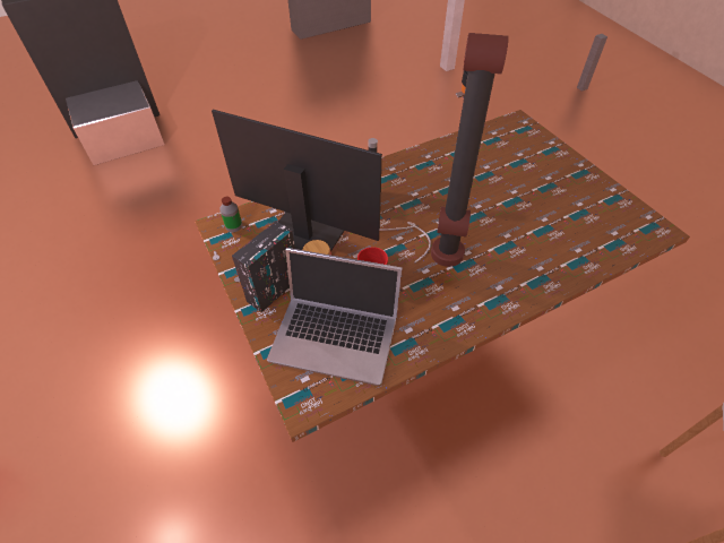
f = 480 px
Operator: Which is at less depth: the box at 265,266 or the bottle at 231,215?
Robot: box
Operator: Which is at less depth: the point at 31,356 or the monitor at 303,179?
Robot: monitor at 303,179
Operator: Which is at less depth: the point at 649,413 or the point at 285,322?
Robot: point at 285,322
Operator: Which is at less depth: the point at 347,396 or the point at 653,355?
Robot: point at 347,396
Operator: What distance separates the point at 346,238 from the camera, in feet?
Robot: 5.2
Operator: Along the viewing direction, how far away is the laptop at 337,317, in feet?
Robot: 4.5
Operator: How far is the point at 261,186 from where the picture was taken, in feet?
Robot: 4.9
